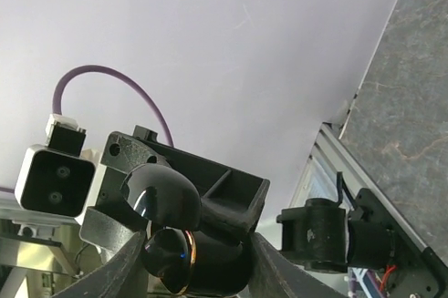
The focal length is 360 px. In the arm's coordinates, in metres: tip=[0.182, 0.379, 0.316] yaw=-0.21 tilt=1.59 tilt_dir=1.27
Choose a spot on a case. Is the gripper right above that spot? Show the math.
Case: pixel (209, 263)
Spot straight below the gripper: right of the picture
Gap right in the picture ≈ 0.016 m (measured parallel to the ground, though from here the point appears left of the landing spot)
Gap up in the picture ≈ -0.022 m
Picture right, in the arm's axes = (cos(yaw), sin(yaw)) = (cos(-0.21), sin(-0.21)) = (0.978, -0.208)
Picture up, in the arm's axes = (-sin(yaw), cos(yaw)) = (0.208, 0.978)
Move = gap right × picture right + gap up × picture up = 0.016 × (0.978, -0.208) + (-0.022) × (0.208, 0.978) = (0.011, -0.025) m
New position = tip + move = (0.182, 0.379) + (0.011, -0.025) = (0.193, 0.354) m
Length of the move = √(0.011² + (-0.025)²) = 0.027 m
Lined up (within 0.02 m)? 0.027 ≥ 0.02, so no
